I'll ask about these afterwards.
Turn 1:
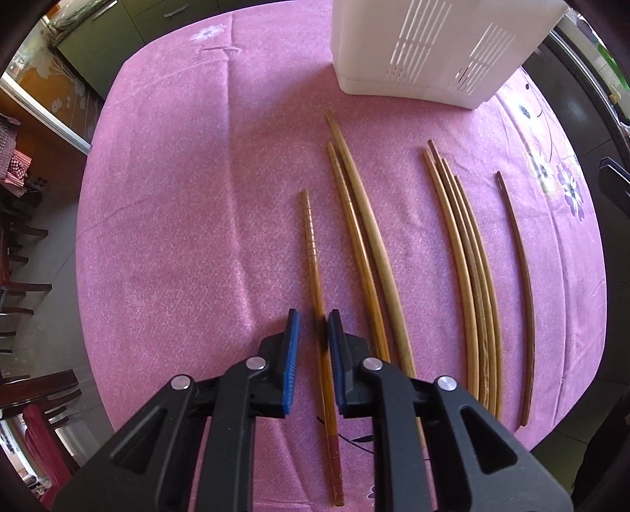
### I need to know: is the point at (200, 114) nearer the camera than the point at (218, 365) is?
No.

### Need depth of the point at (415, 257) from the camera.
About 5.3 inches.

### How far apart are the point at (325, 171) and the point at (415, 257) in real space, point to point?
3.0 inches or so.

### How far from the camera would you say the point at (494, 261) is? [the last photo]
Roughly 5.3 inches from the viewpoint.

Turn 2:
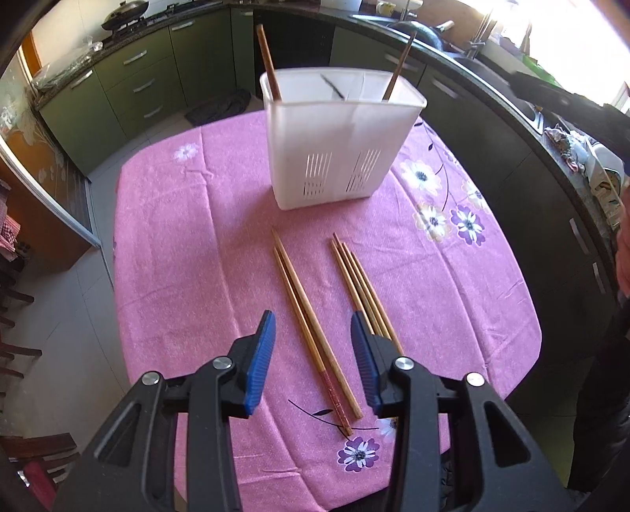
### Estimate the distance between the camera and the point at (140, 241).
I'd estimate 10.4 inches.

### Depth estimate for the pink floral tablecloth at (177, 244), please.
Approximately 10.5 inches.

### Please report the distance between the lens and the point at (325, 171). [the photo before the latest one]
Its depth is about 5.5 inches.

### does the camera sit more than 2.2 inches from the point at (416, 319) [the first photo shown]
Yes.

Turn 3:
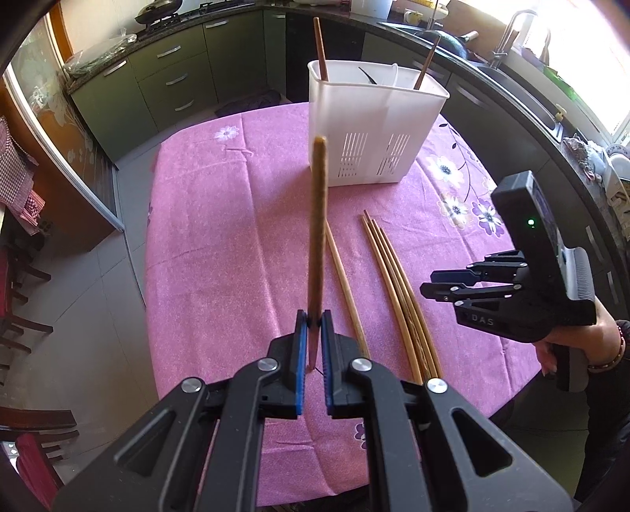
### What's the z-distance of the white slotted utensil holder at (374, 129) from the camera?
I'd say 8.9 inches.

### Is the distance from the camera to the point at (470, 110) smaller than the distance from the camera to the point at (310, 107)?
No.

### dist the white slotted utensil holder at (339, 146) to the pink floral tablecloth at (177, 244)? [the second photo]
Roughly 8.6 inches in a straight line.

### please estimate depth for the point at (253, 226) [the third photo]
About 11.4 inches from the camera.

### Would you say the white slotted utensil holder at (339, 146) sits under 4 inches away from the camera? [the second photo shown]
No.

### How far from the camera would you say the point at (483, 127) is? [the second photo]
It's roughly 19.7 inches from the lens.

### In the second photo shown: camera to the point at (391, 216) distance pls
About 12.2 inches from the camera.

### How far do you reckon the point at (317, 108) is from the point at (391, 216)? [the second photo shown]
It comes to 7.5 inches.

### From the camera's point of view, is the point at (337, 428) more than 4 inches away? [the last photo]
Yes.

